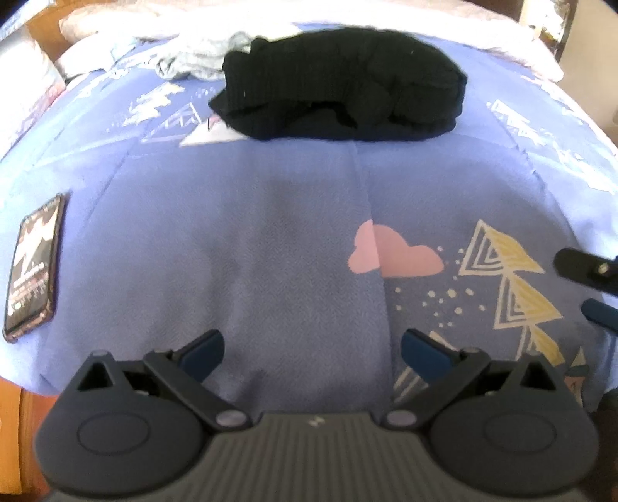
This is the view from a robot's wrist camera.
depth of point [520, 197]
24.1 cm
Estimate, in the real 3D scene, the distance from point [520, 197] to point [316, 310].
24.5 cm
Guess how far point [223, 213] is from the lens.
21.3 cm
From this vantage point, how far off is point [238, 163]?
24.8 cm
